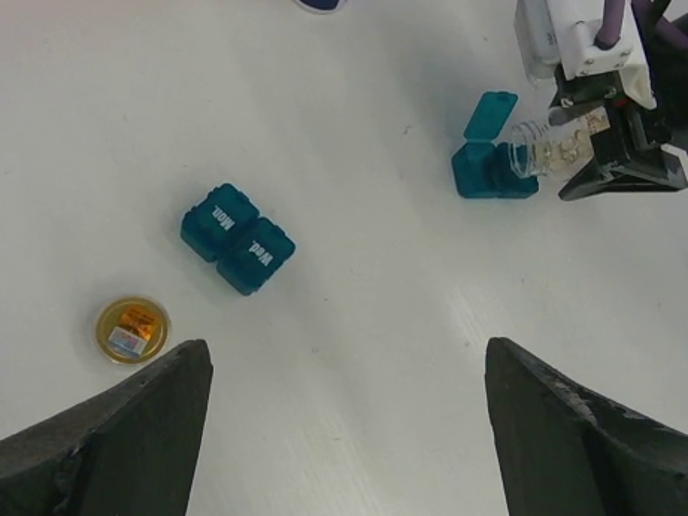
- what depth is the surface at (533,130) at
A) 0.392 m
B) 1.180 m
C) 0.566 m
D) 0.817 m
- A) 0.392 m
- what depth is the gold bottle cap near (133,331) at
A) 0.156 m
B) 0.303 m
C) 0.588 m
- B) 0.303 m
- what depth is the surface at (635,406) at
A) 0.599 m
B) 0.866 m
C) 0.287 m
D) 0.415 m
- D) 0.415 m
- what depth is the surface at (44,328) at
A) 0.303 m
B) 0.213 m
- A) 0.303 m
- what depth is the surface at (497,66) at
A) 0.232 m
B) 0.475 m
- B) 0.475 m
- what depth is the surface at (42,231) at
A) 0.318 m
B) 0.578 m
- A) 0.318 m
